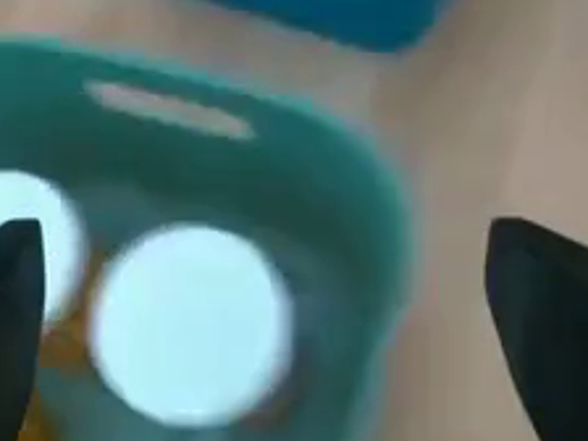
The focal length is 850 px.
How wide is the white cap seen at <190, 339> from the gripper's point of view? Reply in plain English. From the image, the width of the white cap seen at <190, 339> is estimated at 1.8 inches.
